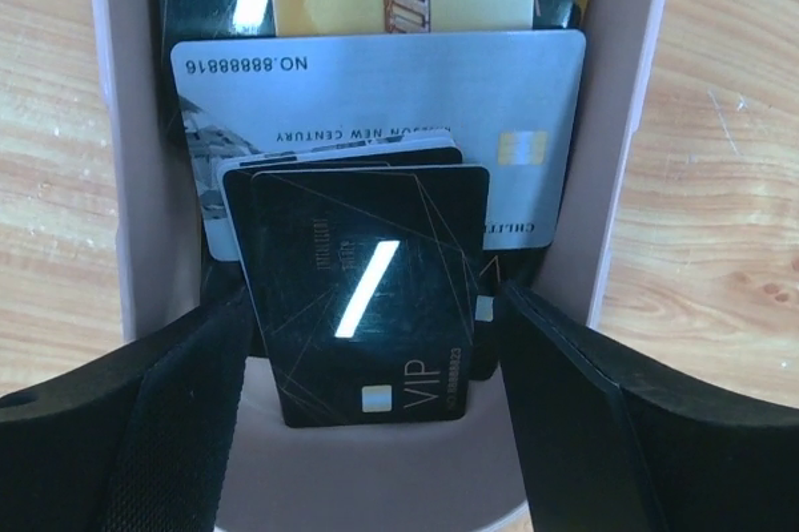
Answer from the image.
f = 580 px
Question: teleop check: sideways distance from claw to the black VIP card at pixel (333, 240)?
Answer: 0.9 cm left, roughly.

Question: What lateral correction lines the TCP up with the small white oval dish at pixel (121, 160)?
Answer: Looks like 4.7 cm left.

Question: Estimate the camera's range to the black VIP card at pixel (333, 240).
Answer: Maybe 13.3 cm.

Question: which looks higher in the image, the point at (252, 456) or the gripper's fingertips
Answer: In the image, the gripper's fingertips appear higher than the point at (252, 456).

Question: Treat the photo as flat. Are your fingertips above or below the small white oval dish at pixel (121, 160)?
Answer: In the photo, the fingertips are below the small white oval dish at pixel (121, 160).

